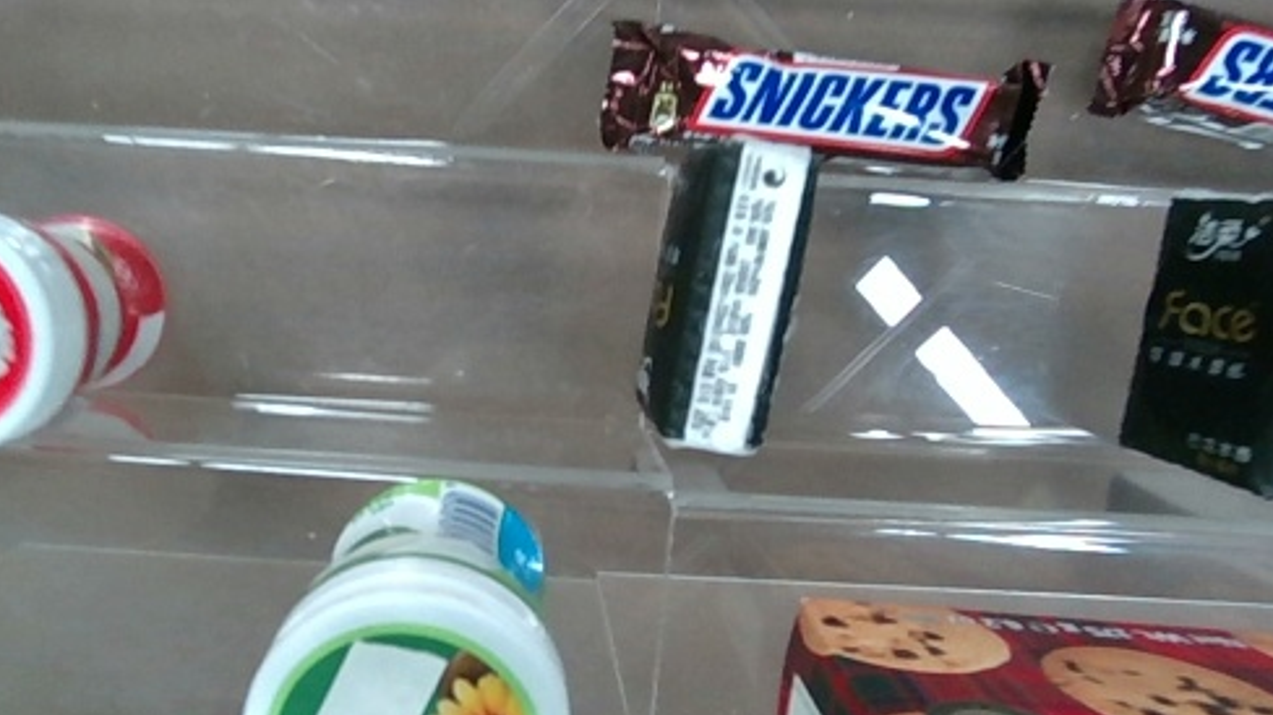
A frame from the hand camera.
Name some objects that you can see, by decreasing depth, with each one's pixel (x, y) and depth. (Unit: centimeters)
- Snickers chocolate bar: [666, 84]; 33.0 cm
- black box with barcode: [736, 228]; 23.8 cm

